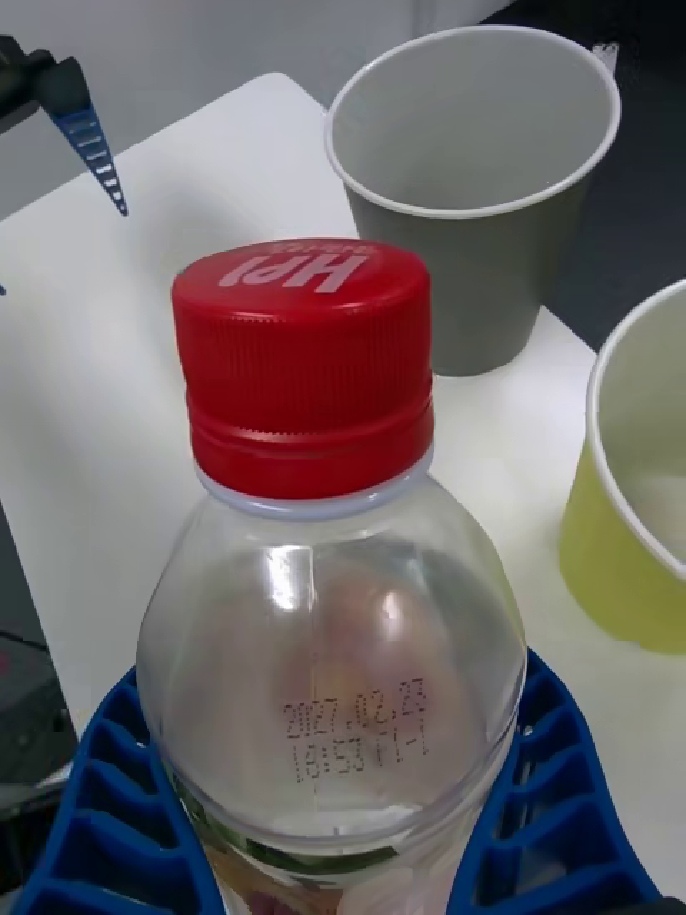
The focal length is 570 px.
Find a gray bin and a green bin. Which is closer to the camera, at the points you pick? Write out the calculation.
Gray bin: pixel (470, 288), depth ≈ 44.2 cm
Green bin: pixel (630, 543), depth ≈ 28.0 cm
Depths: 28.0 < 44.2
Closer to the camera: green bin
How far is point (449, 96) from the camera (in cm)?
48.2
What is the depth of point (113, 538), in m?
0.563
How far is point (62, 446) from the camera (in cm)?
62.4
